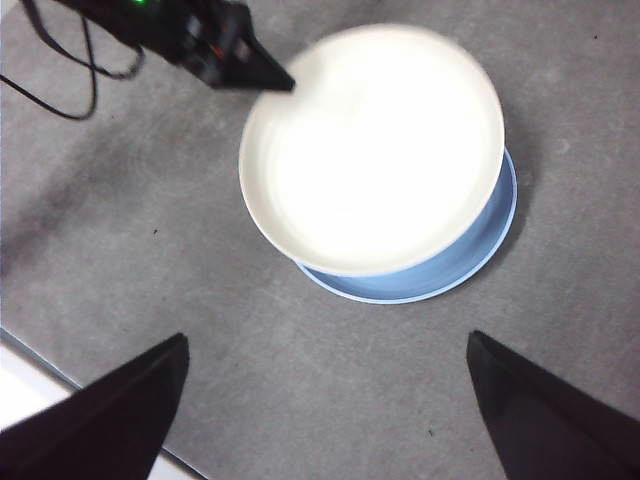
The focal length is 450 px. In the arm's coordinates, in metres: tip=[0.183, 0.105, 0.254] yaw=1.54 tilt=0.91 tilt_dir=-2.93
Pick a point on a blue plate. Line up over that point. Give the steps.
Blue plate: pixel (445, 270)
Going straight down, the gripper lands at: (421, 434)
Gap right in the image ≈ 0.031 m
Gap up in the image ≈ 0.116 m
Image right, in the arm's axes = (cos(yaw), sin(yaw)) = (cos(1.54), sin(1.54)) = (0.031, 1.000)
Image up, in the arm's axes = (-sin(yaw), cos(yaw)) = (-1.000, 0.031)
Move = gap right × image right + gap up × image up = 0.031 × (0.031, 1.000) + 0.116 × (-1.000, 0.031) = (-0.115, 0.035) m
New position = tip + move = (0.183, 0.105) + (-0.115, 0.035) = (0.068, 0.140) m
Distance to move = √((-0.115)² + 0.035²) = 0.120 m
Lined up already (within 0.02 m)? 0.120 ≥ 0.02, so no
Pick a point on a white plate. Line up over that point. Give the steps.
White plate: pixel (370, 167)
Going straight down, the gripper lands at: (421, 434)
Gap right in the image ≈ -0.018 m
Gap up in the image ≈ 0.200 m
Image right, in the arm's axes = (cos(yaw), sin(yaw)) = (cos(1.54), sin(1.54)) = (0.031, 1.000)
Image up, in the arm's axes = (-sin(yaw), cos(yaw)) = (-1.000, 0.031)
Move = gap right × image right + gap up × image up = -0.018 × (0.031, 1.000) + 0.200 × (-1.000, 0.031) = (-0.201, -0.012) m
New position = tip + move = (0.183, 0.105) + (-0.201, -0.012) = (-0.018, 0.093) m
Distance to move = √((-0.201)² + (-0.012)²) = 0.201 m
Lined up already (within 0.02 m)? 0.201 ≥ 0.02, so no
